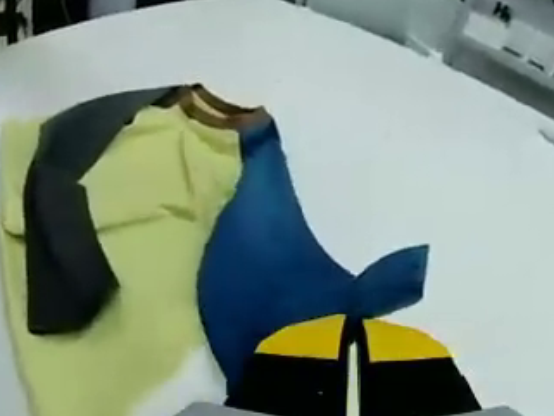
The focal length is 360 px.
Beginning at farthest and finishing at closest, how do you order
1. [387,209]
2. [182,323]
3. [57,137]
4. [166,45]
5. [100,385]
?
1. [166,45]
2. [387,209]
3. [57,137]
4. [182,323]
5. [100,385]

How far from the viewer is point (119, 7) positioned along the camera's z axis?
6.626 ft

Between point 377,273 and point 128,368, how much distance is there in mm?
198

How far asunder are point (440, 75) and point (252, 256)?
83.3 cm

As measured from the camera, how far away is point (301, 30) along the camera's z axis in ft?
2.908

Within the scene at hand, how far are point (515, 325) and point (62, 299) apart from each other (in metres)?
0.417

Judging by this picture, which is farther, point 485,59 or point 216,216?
point 485,59

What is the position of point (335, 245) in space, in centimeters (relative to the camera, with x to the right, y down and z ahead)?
(5.8, 3.9, 36.1)

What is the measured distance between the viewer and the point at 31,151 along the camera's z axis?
35.3 centimetres

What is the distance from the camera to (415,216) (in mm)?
418

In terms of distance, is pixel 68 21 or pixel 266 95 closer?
pixel 266 95

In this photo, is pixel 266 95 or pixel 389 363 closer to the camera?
pixel 389 363

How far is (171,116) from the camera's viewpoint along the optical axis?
0.460 metres

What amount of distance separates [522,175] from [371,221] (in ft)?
1.224

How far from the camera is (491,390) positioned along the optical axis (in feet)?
0.834

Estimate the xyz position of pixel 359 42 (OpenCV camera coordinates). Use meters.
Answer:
(0.223, -0.459, 0.921)

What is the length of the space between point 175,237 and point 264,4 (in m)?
0.964

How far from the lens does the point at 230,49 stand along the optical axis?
0.683 metres

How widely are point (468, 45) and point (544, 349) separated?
2.188 metres

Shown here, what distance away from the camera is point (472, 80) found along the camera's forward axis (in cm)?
92.0

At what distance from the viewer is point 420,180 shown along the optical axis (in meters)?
0.477

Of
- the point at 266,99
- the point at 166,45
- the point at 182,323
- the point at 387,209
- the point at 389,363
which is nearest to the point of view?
the point at 389,363

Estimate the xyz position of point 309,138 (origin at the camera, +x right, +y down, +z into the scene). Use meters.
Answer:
(0.045, -0.096, 0.500)
